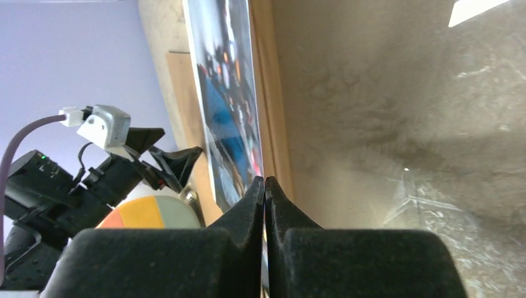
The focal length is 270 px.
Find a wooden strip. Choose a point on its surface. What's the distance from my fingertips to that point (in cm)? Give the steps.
Where the fingertips would meet: at (265, 181), depth ≈ 15.0 cm
Wooden strip: at (271, 112), depth ≈ 19.5 cm
Ahead = object depth - fingertip depth = 19.5 - 15.0 = 4.5 cm
Right of the fingertips ≈ 0.4 cm
Down from the fingertips ≈ -4.5 cm
Straight-line distance = sqrt(ahead^2 + right^2 + down^2) = sqrt(4.5^2 + 0.4^2 + (-4.5)^2) = 6.4 cm
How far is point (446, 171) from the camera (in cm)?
10.5
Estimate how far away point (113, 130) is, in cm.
32.8
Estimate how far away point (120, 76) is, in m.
0.716
